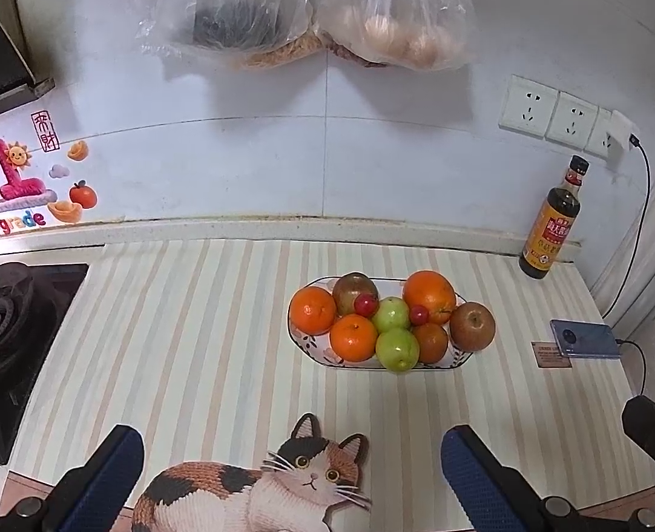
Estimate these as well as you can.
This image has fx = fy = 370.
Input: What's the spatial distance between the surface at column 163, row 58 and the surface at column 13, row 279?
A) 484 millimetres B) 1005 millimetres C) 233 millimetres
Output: A) 484 millimetres
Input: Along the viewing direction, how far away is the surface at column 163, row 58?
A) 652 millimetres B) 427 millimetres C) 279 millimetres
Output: B) 427 millimetres
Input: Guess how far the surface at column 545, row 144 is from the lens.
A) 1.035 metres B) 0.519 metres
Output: B) 0.519 metres
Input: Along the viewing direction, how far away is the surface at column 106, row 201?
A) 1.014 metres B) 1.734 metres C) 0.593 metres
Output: C) 0.593 metres
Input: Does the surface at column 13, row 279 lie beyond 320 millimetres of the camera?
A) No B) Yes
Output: B) Yes
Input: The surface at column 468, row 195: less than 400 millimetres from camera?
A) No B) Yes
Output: A) No
